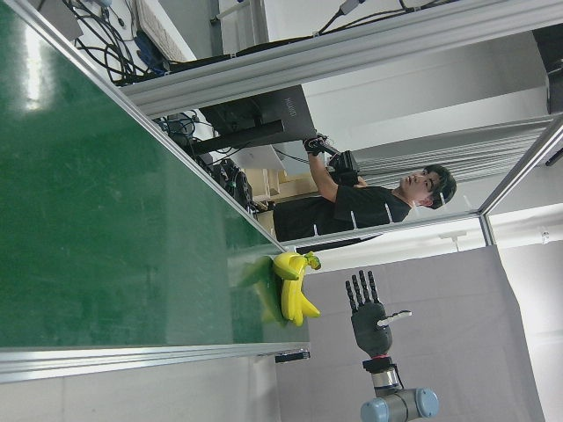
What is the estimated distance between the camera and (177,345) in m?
0.470

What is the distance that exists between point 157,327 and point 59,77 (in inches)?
10.27

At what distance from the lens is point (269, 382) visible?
153.8 cm

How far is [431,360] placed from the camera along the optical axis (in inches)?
58.72

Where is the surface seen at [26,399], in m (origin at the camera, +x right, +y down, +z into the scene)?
(-0.317, 0.234, 0.500)

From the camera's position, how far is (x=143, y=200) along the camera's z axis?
1.496 feet

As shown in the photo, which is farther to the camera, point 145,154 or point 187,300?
point 187,300

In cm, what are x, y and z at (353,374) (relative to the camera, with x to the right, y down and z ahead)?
(27.4, 63.6, 157.5)

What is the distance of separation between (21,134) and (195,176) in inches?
13.37

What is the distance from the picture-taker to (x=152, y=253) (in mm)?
452

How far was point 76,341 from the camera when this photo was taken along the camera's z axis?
1.024 feet

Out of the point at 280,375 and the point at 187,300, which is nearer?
the point at 187,300

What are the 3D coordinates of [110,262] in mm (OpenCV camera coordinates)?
(-158, 47, 372)

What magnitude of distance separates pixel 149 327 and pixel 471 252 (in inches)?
56.55

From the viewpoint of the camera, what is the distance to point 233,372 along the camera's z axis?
1.182 m

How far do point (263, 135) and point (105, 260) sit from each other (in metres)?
0.935

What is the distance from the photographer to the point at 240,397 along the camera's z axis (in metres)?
1.204

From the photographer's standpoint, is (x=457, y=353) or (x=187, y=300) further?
(x=457, y=353)

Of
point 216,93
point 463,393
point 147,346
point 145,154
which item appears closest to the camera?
point 147,346

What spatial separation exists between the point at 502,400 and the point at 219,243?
1.275 meters

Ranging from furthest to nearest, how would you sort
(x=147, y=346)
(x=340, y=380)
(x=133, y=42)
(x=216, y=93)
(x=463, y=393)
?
(x=340, y=380), (x=463, y=393), (x=133, y=42), (x=216, y=93), (x=147, y=346)

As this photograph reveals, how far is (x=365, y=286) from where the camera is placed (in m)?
1.288

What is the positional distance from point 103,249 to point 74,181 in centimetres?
6.5
